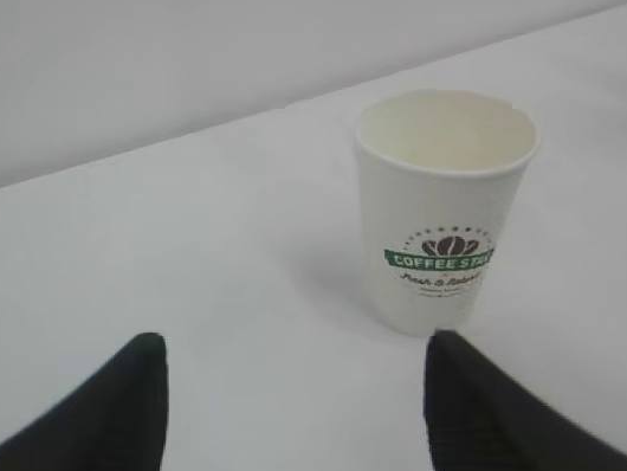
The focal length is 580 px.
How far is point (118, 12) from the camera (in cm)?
44.2
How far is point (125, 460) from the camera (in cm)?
9.1
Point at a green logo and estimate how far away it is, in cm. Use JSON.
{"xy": [439, 260], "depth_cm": 27.6}
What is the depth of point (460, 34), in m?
0.647
